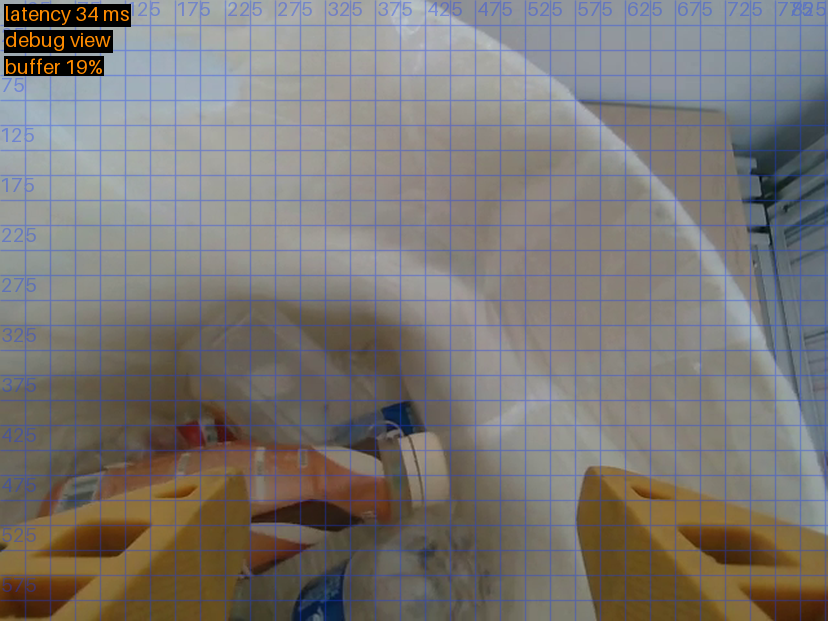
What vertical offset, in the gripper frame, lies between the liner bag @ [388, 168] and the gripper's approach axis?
up: 0.038 m
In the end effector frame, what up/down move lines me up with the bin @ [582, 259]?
up: 0.027 m
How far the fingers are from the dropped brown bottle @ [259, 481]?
about 0.091 m
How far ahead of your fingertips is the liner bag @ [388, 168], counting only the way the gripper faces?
about 0.099 m
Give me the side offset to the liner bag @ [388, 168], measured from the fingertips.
left: 0.009 m
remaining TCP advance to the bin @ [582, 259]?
about 0.048 m
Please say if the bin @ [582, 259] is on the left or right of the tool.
right
